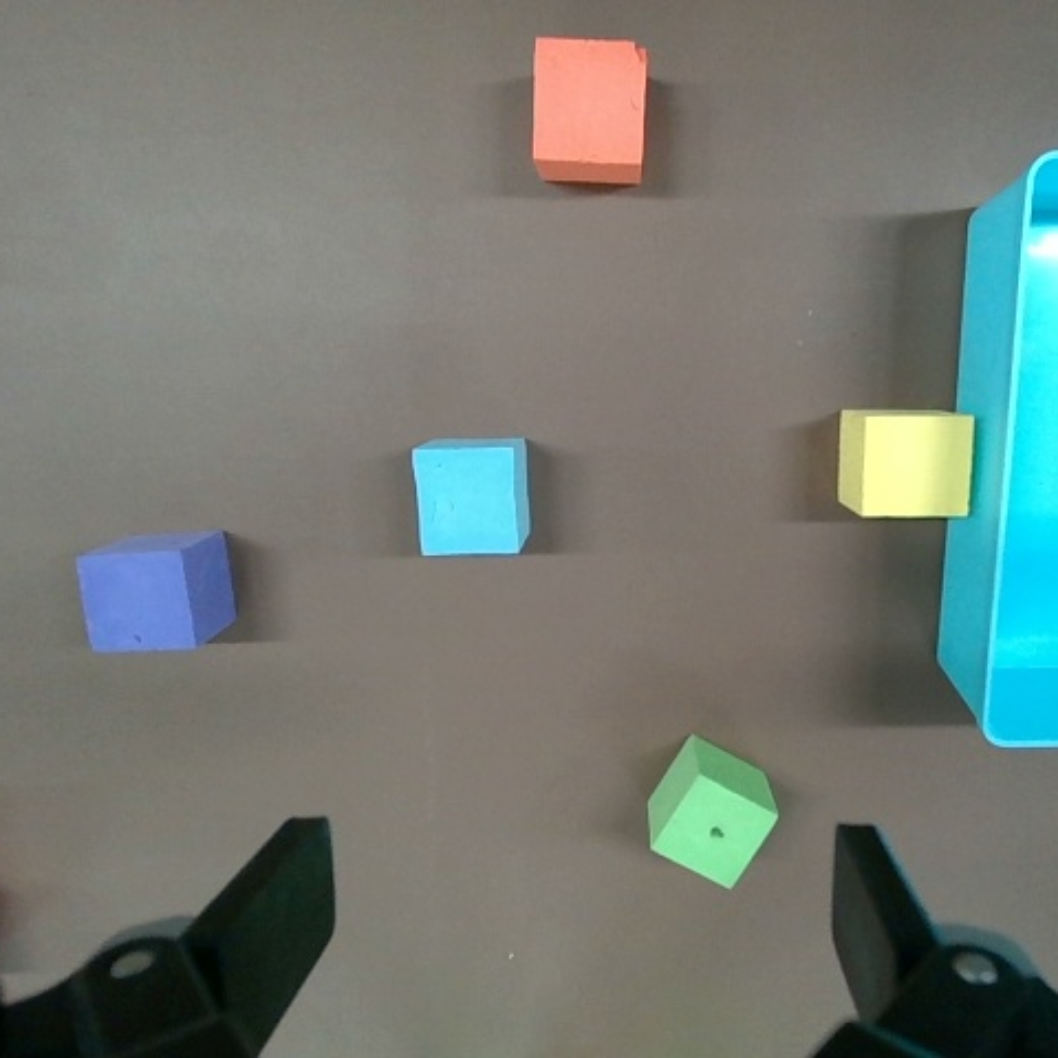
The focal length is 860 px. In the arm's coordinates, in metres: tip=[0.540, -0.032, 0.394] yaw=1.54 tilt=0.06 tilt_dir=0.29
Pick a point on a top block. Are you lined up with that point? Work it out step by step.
Top block: at (589, 82)
Spot straight below the gripper: (613, 520)
Gap right in the picture: about -0.007 m
Gap up in the picture: about 0.247 m
Picture right, in the arm's axes = (cos(yaw), sin(yaw)) = (cos(1.54), sin(1.54)) = (0.031, 1.000)
Picture up, in the arm's axes = (-sin(yaw), cos(yaw)) = (-1.000, 0.031)
Move = gap right * picture right + gap up * picture up = -0.007 * (0.031, 1.000) + 0.247 * (-1.000, 0.031) = (-0.247, 0.001) m
Goal = tip + move = (0.540, -0.032) + (-0.247, 0.001) = (0.293, -0.031) m
Distance to move = sqrt((-0.247)^2 + 0.001^2) = 0.247 m
Lined up (within 0.02 m)? 0.247 >= 0.02, so no
